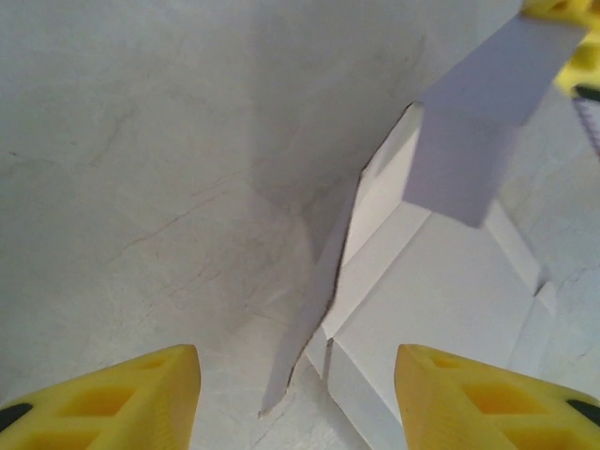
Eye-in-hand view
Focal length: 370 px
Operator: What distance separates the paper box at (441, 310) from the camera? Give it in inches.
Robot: 10.8 in
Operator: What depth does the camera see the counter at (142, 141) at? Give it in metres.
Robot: 0.197 m
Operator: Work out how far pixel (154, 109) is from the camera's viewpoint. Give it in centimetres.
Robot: 20.5 cm
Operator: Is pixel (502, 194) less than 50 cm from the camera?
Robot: Yes
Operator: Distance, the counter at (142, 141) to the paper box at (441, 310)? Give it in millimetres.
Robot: 234 mm
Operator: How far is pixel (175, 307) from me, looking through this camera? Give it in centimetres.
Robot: 18.6 cm
